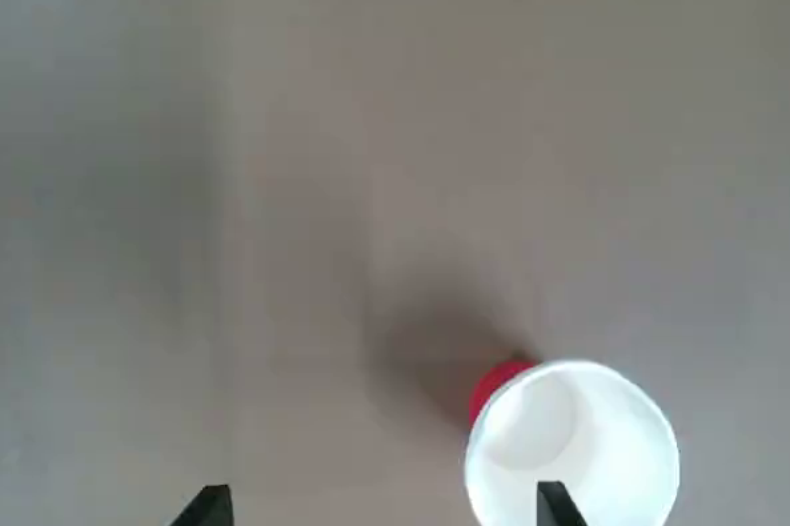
In the pointing direction, the distance still to close between the jaws and the red cup at pixel column 572, row 460 is 87 mm.
To line up with the red cup at pixel column 572, row 460, the gripper must shift right.
